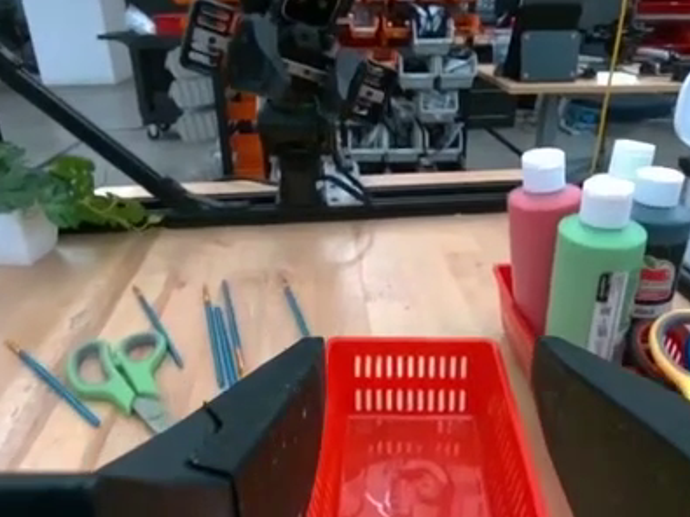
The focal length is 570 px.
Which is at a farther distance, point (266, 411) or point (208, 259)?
point (208, 259)

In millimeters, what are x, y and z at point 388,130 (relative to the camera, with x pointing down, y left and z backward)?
(-520, -179, -2303)

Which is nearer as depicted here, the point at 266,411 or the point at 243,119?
the point at 266,411

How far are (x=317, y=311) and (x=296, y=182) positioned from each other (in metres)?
0.24

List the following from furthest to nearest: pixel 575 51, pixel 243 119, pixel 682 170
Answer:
pixel 243 119 → pixel 575 51 → pixel 682 170

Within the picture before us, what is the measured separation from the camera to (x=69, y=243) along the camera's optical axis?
67.6cm

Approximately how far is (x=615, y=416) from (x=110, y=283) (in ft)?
1.89

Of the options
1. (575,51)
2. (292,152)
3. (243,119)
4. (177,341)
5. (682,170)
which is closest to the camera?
(177,341)

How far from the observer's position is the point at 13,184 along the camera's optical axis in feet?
1.86

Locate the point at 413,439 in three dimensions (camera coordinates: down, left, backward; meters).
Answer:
(0.117, -0.044, -0.365)

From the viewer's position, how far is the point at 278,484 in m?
0.07

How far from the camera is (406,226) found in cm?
69.8

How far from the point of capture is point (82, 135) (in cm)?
65.4

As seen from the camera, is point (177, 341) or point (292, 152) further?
point (292, 152)

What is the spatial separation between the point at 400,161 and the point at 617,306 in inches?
79.60

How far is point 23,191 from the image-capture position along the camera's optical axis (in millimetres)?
568

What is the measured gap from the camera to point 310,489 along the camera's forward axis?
0.09 metres

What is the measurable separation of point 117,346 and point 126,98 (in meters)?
4.31

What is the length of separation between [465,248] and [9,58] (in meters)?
0.54

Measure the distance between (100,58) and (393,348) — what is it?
14.791ft

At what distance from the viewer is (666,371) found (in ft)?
0.99

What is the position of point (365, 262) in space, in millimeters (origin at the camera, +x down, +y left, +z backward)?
(5, -23, -609)

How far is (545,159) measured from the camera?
356mm
